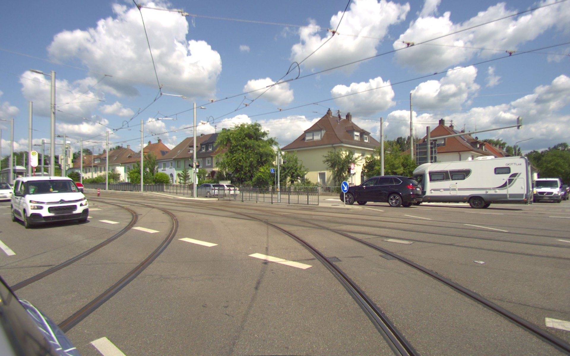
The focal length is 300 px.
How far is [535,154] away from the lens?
1538 centimetres

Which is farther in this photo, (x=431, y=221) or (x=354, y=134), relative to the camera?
(x=354, y=134)

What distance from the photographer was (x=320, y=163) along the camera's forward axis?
38533 mm

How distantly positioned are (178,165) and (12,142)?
26.9 metres

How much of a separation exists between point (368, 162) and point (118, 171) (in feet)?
232

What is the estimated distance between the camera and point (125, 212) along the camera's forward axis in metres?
14.3

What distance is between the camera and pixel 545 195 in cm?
1498

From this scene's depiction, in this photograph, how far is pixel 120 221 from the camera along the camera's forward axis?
1092cm

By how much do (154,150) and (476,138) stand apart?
71.1 metres

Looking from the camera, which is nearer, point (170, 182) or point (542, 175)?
point (542, 175)

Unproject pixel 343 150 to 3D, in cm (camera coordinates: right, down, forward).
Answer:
(788, -320, 3681)

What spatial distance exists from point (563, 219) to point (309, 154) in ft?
99.5

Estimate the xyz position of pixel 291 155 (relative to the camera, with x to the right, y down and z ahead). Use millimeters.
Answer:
(1638, -3016, 42290)

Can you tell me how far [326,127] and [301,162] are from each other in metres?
6.78

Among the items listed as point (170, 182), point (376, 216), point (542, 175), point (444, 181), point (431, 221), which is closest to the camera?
point (431, 221)

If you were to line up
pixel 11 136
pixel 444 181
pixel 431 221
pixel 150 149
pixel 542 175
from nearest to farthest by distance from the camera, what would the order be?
pixel 431 221 < pixel 542 175 < pixel 444 181 < pixel 11 136 < pixel 150 149

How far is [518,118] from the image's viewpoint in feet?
70.7

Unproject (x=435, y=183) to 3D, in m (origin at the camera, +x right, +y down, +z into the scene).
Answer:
(9.66, 0.38, 18.43)

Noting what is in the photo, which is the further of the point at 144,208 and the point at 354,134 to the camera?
the point at 354,134

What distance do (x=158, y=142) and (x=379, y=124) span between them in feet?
199

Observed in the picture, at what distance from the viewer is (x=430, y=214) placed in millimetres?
13071

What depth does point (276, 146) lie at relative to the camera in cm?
4660

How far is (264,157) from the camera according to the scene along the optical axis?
1580 inches
